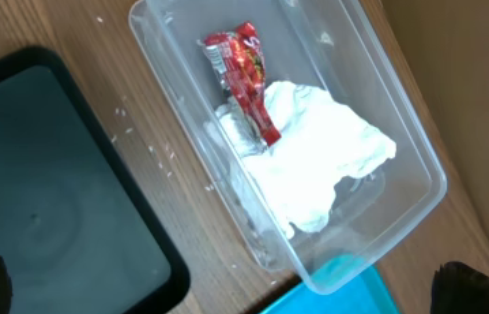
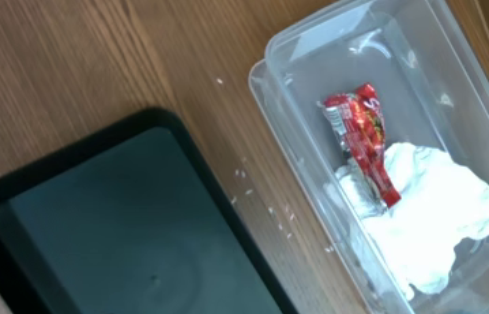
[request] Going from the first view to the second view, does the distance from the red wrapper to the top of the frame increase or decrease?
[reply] increase
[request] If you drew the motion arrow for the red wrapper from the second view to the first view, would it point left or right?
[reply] left
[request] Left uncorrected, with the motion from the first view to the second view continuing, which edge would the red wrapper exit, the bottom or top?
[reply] bottom
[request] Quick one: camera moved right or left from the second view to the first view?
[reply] right
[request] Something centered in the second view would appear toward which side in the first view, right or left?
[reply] left
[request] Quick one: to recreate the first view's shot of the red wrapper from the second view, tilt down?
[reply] yes
